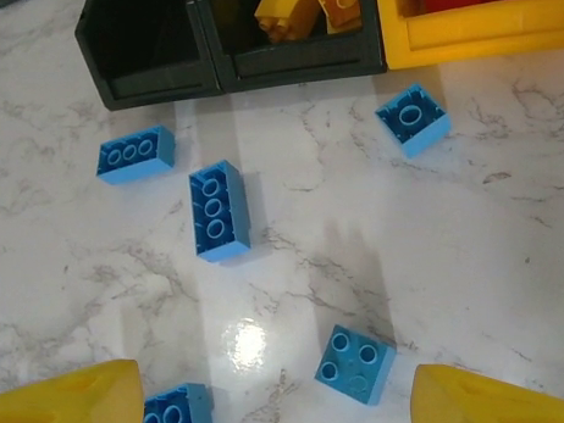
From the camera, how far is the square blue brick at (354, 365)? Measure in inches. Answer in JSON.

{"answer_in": 9.9}

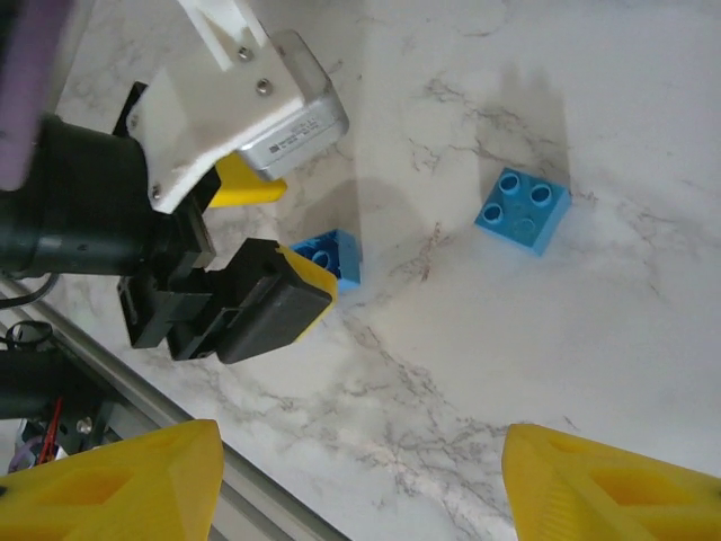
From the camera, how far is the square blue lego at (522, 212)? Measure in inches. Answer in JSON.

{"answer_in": 8.1}

